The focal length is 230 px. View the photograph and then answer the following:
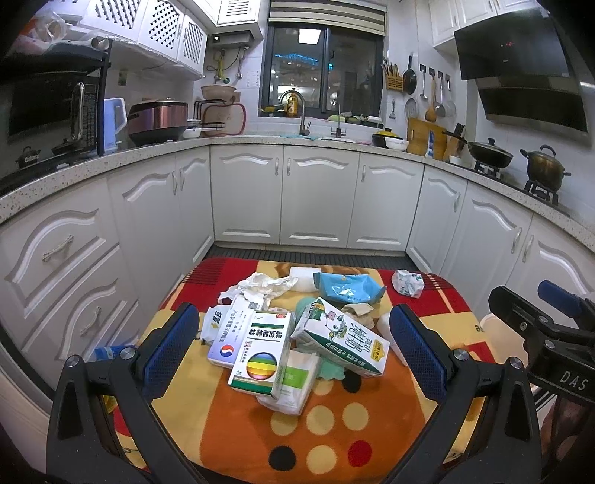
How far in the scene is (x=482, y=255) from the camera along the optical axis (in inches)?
30.24

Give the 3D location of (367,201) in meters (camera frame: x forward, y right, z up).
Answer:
(1.406, 0.473, 0.269)

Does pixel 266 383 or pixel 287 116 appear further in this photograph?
pixel 287 116

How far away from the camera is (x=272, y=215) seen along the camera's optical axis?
4.777ft

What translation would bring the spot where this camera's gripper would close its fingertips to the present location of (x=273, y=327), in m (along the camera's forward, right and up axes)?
(0.124, -0.024, -0.062)

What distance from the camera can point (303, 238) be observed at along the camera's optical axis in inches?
59.96

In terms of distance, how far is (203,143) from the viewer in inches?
43.48

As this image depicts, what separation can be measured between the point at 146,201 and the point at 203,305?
548 millimetres

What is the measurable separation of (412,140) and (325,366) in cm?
167.8

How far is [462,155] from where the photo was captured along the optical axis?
1.267 m

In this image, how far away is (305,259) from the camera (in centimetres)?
149.1

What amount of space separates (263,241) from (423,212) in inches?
42.90

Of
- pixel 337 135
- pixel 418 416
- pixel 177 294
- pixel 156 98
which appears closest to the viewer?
pixel 418 416

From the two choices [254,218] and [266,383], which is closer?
[266,383]

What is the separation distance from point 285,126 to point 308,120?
0.196 meters

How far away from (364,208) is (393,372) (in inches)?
50.48

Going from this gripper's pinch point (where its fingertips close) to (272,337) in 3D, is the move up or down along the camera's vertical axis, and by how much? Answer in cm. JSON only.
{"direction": "down", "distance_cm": 7.0}

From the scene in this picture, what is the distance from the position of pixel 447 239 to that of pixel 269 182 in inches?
43.14

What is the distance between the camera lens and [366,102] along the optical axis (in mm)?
1684

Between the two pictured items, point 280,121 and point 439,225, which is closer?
point 439,225

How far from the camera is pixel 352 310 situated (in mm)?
316

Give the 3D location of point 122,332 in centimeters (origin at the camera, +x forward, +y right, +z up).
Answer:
(53.3, -54.0, -27.8)

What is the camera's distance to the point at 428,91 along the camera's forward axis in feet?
4.120

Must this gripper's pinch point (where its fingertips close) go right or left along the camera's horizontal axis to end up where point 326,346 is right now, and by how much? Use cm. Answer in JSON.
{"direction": "right", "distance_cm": 3.5}

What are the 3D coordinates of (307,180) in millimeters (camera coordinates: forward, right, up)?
(1348, 79, 383)

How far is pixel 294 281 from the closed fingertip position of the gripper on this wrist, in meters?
0.265

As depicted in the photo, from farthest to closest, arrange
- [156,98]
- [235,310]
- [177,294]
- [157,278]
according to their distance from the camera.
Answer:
[156,98], [157,278], [177,294], [235,310]
